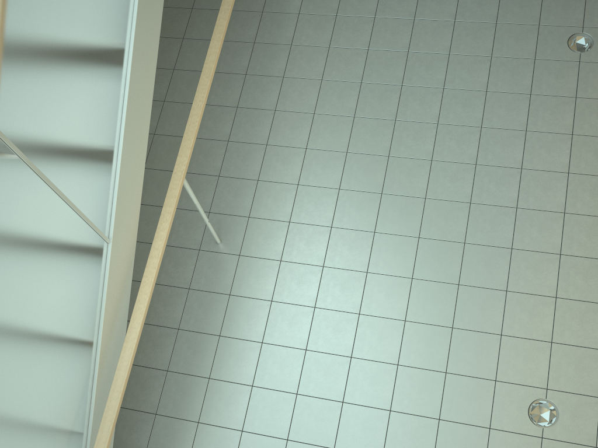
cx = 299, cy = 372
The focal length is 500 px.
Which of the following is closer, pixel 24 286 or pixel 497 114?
pixel 24 286

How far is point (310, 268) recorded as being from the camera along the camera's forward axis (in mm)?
3649

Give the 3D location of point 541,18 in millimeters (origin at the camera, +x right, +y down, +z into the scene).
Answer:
(1908, -2787, 3901)

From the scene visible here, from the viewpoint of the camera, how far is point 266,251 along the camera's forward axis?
147 inches

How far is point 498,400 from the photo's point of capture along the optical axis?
3261mm

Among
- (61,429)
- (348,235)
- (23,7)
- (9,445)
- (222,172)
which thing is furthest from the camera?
(222,172)

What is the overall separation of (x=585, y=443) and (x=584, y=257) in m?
1.28

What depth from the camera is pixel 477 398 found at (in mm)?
3281

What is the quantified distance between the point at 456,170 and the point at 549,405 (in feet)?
6.02

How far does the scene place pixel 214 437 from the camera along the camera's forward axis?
3.44 metres

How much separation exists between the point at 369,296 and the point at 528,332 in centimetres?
110

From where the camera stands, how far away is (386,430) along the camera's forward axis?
331 centimetres

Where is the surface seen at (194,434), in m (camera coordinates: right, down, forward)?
(-0.73, 0.43, 3.46)

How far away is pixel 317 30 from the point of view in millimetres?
4146

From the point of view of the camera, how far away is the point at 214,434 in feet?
11.3

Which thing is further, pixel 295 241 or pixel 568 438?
pixel 295 241

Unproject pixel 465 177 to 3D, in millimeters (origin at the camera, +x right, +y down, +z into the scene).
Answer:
(1227, -1444, 3664)

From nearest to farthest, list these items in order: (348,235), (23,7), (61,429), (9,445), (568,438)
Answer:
(23,7) < (9,445) < (61,429) < (568,438) < (348,235)

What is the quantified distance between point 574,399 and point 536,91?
237 centimetres

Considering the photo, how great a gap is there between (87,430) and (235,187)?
2235 millimetres

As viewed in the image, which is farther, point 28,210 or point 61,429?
point 61,429

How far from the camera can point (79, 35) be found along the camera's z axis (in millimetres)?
2124

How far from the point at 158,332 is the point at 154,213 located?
1.00m
